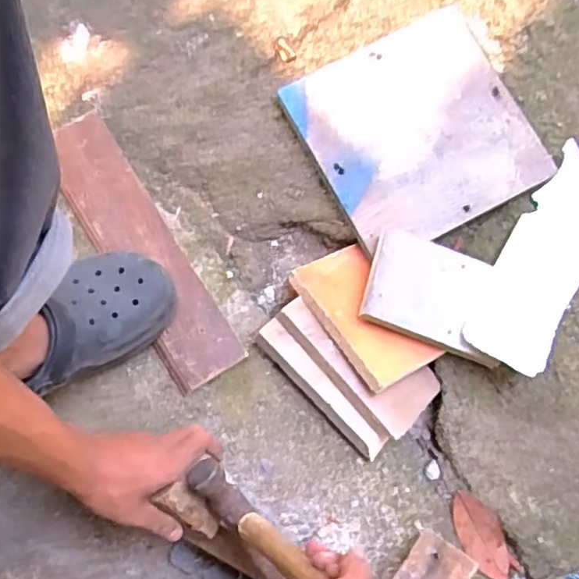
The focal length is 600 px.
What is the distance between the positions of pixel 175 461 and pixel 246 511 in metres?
0.076

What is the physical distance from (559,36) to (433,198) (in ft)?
0.964

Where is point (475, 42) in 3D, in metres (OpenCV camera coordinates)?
(0.234, -0.311, 0.792)

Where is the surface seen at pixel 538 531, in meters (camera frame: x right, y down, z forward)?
(0.272, 0.265, 0.656)

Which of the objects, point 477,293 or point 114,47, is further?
point 114,47

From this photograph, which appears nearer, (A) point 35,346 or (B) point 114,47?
(A) point 35,346

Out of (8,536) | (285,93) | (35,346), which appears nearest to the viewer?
(35,346)

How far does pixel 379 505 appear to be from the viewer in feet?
2.131

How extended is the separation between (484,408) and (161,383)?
1.206 ft

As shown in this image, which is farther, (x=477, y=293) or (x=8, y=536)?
(x=477, y=293)

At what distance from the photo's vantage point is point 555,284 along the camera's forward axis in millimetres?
731

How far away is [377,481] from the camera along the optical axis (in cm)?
65.7

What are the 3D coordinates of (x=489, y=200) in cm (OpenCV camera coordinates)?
(23.6, -10.5, 73.2)

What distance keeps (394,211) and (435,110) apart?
0.457 ft

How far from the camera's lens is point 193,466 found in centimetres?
52.1

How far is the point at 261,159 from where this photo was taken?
742 mm

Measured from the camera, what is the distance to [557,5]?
0.828 meters

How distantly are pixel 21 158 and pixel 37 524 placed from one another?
1.395 feet

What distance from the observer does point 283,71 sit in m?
0.777

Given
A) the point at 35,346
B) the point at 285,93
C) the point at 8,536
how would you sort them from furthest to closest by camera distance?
the point at 285,93, the point at 8,536, the point at 35,346

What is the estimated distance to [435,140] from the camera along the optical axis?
2.448 ft

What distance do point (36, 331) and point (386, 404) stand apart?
373 mm

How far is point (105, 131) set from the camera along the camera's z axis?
72.3 centimetres
